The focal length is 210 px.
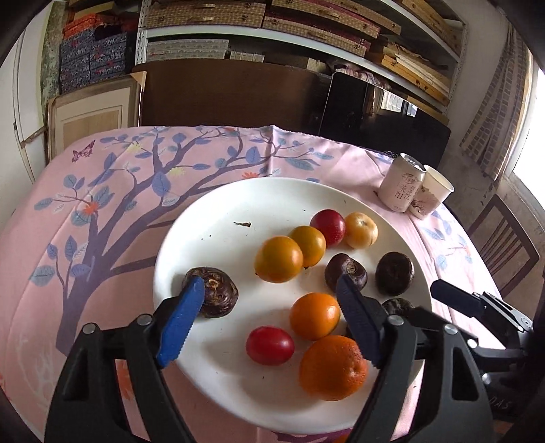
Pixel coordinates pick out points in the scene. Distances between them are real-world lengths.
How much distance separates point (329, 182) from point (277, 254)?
21.9 centimetres

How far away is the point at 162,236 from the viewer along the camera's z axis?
0.191 meters

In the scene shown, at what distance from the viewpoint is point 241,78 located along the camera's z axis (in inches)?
30.25

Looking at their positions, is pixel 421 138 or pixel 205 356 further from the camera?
pixel 421 138

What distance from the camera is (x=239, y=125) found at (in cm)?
91.7

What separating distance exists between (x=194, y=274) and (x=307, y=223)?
0.477ft

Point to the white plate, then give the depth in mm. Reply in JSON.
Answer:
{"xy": [211, 204], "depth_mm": 202}

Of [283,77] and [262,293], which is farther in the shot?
[283,77]

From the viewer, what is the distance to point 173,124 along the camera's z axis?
0.841 meters

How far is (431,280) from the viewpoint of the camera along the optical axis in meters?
0.216

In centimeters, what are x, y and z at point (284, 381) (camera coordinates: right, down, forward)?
(1.1, 11.1, 11.7)

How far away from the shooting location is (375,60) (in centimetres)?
72.3

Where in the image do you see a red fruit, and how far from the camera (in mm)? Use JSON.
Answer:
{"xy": [328, 226], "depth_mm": 199}

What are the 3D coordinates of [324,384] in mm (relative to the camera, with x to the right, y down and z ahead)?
(32, 93, 93)

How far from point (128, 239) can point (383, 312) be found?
220 mm

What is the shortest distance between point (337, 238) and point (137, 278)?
193mm

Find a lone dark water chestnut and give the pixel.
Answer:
[216,292]

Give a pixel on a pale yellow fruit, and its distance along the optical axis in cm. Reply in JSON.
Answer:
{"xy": [360, 230], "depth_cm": 20.7}

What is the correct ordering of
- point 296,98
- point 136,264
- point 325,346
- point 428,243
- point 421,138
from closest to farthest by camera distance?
point 325,346, point 136,264, point 428,243, point 296,98, point 421,138

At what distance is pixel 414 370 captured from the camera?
0.104 m

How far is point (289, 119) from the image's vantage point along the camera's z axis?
93.0 centimetres
